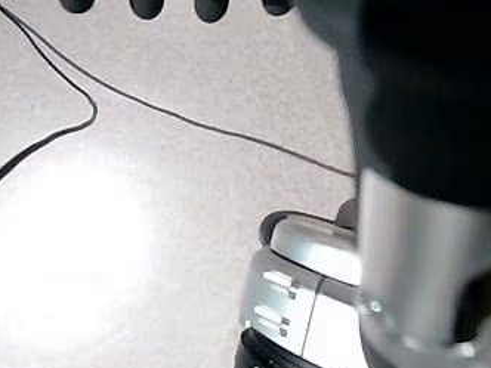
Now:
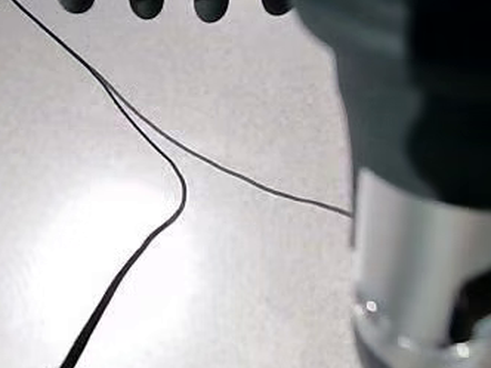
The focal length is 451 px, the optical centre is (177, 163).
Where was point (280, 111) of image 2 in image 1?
[196, 65]
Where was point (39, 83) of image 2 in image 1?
out of view
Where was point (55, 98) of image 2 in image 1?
out of view
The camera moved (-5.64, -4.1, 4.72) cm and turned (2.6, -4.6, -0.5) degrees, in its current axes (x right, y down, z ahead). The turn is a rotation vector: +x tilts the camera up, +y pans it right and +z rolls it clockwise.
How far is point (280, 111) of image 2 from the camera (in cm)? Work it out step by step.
In image 1: (196, 65)
Lens distortion: small
With the camera's turn undone = (196, 65) rotated by (-2.6, 4.6, 0.5) degrees = (233, 86)
Parallax in x = 233 - 280 = -47 px
Pixels from centre = 233 - 177 = 56 px
Depth = (focal length * move right - pixels from centre * move ahead) / parallax = (451 * (-5.64) - 56 * 4.72) / (-47) = (-2543.64 - 264.32) / (-47) = -2807.96 / (-47) = 59.7 cm
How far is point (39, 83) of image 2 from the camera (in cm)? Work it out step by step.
In image 1: out of view, so can't triangulate
Estimated depth ~ 68.2 cm
